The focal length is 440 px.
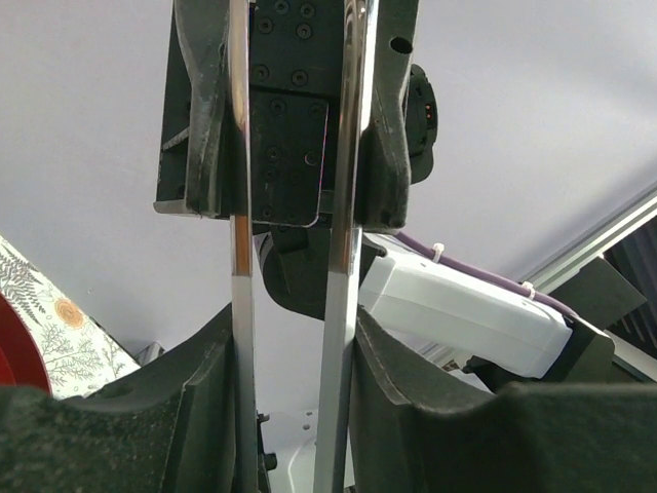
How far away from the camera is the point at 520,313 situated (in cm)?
33.2

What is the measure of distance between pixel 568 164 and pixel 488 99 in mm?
178

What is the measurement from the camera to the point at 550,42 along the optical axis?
0.631 metres

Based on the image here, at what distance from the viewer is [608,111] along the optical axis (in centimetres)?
68.6

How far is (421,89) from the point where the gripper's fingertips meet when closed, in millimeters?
177

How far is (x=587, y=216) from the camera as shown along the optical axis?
739 millimetres

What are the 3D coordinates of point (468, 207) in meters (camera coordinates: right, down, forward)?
(0.212, -0.058, 0.684)

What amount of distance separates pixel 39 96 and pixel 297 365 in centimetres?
51.3

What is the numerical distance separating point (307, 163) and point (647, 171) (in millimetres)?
806

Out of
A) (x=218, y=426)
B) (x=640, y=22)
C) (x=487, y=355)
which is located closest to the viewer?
(x=218, y=426)

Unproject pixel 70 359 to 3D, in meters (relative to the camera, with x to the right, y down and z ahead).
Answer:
(-0.278, 0.122, 0.455)

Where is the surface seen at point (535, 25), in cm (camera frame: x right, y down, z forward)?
(28.1, -30.2, 61.7)

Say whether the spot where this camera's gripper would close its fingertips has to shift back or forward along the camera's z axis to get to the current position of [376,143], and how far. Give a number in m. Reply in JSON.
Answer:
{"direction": "back", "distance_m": 0.040}

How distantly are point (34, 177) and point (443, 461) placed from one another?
2.075 feet

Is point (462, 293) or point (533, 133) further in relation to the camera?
point (533, 133)

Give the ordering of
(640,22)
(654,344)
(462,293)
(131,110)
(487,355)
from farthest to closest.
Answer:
(654,344), (640,22), (131,110), (487,355), (462,293)

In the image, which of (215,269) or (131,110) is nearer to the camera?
(131,110)

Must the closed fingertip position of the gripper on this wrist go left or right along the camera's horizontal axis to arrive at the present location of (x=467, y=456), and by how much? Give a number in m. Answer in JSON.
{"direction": "right", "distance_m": 0.025}

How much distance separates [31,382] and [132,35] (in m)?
0.407

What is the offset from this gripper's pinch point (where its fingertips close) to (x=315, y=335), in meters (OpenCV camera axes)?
(-0.010, 0.118, 0.540)

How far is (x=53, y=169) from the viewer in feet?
1.775

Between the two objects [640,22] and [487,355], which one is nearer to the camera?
[487,355]

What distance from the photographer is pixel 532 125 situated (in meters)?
0.665

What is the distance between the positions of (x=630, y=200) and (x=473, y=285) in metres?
0.582

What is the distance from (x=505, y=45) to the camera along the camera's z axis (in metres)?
0.618

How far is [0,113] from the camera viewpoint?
51.1cm

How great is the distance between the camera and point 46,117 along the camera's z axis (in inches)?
20.63
